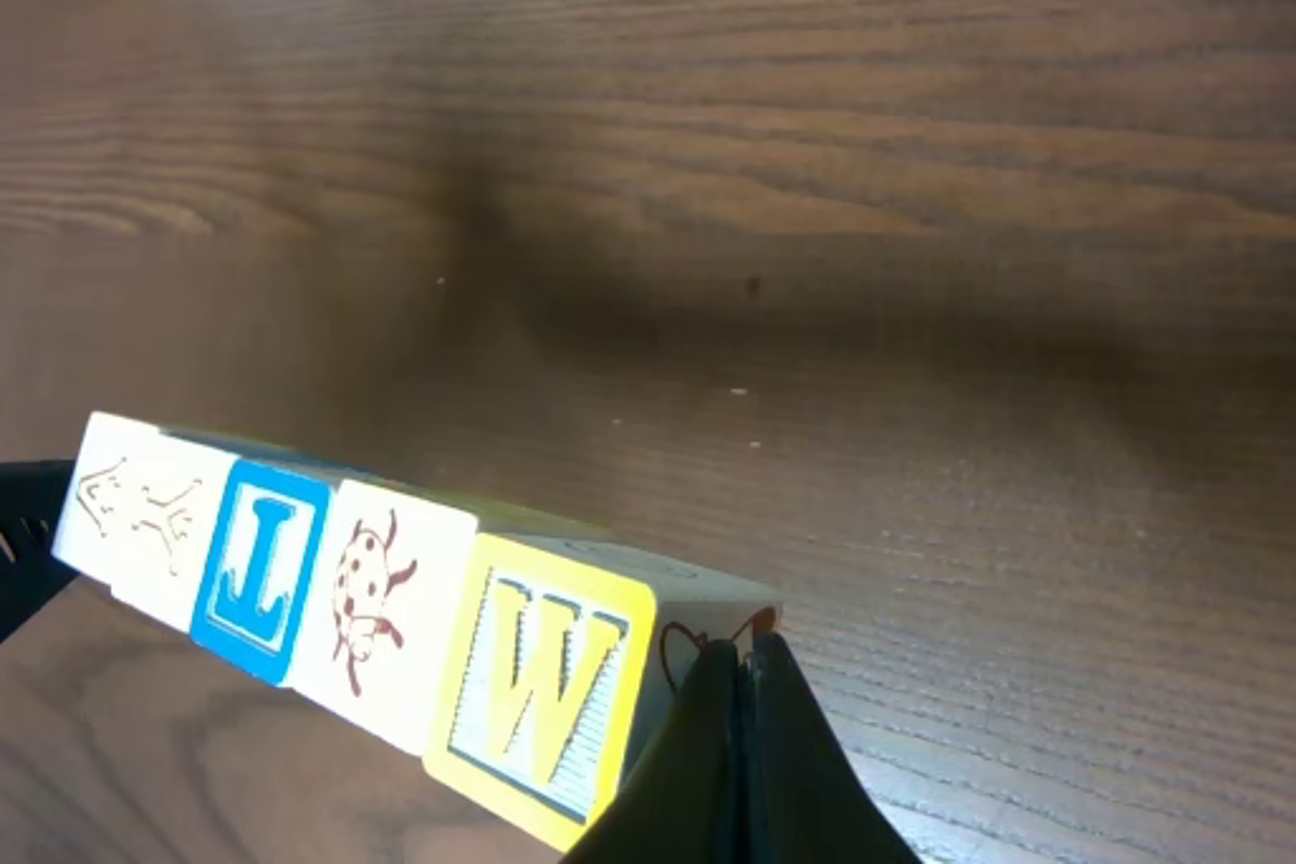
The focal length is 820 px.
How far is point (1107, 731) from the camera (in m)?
0.195
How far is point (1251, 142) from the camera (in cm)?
20.9
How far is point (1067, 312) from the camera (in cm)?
21.9
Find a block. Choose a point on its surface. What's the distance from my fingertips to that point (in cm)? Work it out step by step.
Where the fingertips would meet: at (717, 707), depth ≈ 9.5 cm
Block: at (400, 539), depth ≈ 11.0 cm
Forward = object depth − fingertip depth = 11.0 − 9.5 = 1.5 cm
Right of the fingertips ≈ -4.3 cm
Down from the fingertips ≈ -1.7 cm
Total distance = √(forward² + right² + down²) = √(1.5² + (-4.3)² + (-1.7)²) = 4.9 cm
